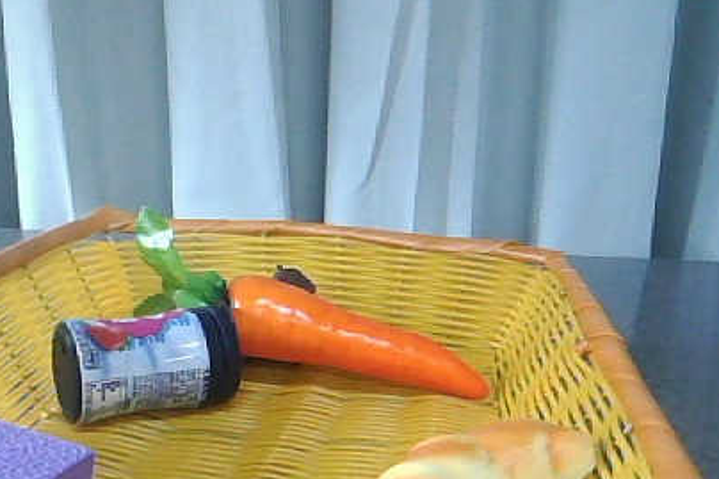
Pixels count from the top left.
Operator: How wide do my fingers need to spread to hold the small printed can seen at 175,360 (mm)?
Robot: 42
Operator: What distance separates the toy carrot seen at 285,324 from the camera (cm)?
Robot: 43.0
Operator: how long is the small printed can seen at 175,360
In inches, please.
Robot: 3.3
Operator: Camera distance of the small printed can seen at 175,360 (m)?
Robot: 0.401
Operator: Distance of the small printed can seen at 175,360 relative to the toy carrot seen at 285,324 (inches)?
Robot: 2.3
